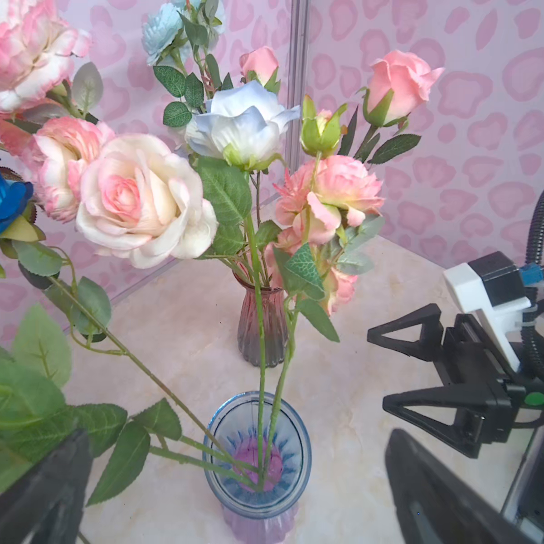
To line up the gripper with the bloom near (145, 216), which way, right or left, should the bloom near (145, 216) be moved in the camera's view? Right.
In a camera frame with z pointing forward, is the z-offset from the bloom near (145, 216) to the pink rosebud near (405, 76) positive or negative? Positive.
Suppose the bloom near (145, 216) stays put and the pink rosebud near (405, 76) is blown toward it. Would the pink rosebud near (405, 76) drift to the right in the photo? No.
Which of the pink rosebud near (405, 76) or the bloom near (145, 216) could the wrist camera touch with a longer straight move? The pink rosebud.
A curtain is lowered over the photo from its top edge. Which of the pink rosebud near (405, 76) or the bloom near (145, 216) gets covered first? The pink rosebud.
